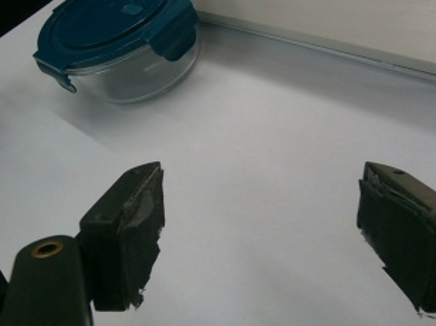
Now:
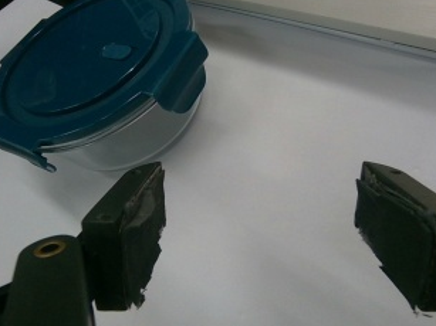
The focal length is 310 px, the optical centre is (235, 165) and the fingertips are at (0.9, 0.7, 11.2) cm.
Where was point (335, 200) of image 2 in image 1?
[334, 204]
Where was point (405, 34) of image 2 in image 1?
[403, 57]
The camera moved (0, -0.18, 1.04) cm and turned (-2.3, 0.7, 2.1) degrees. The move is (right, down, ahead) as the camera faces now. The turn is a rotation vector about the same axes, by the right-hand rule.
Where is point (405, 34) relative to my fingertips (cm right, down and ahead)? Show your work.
Match in image 1: (403, 57)
Lens distortion: small
Corrected for the turn = (403, 57) rotated by (2.3, -0.7, -2.1) degrees = (396, 37)
Disparity in x = 396 − 405 = -9 px, too small to triangulate
Estimated depth ≈ 20.9 cm
Right of the camera ≈ 11.6 cm
Down from the camera ≈ -8.9 cm
Offset = (right, down, depth) − fingertips = (11.6, -8.9, 20.9) − (0.9, 0.7, 11.2) = (10.7, -9.6, 9.7) cm
Between the fingers? no
